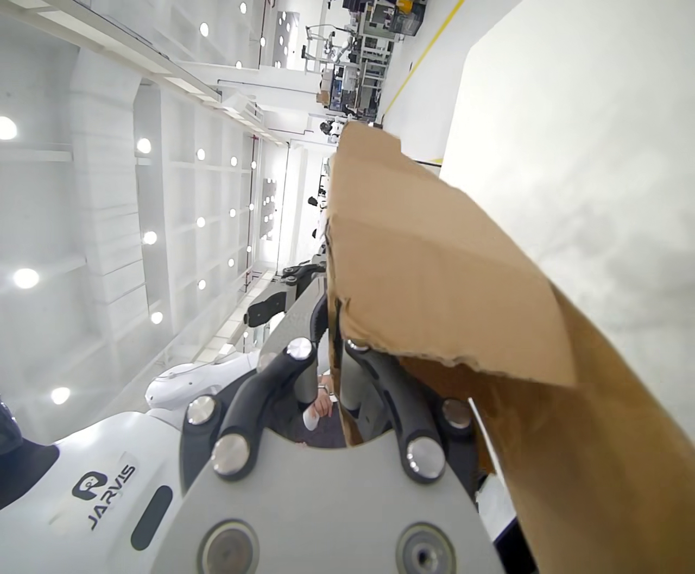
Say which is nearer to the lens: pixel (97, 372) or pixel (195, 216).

Closer: pixel (97, 372)

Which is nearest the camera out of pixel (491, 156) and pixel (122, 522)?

Pretty sure it's pixel (122, 522).

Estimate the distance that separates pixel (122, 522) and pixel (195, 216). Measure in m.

Estimated: 6.51m.

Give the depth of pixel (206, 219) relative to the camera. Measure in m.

I'd say 6.16m.

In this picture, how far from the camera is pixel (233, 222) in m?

7.22m from the camera.

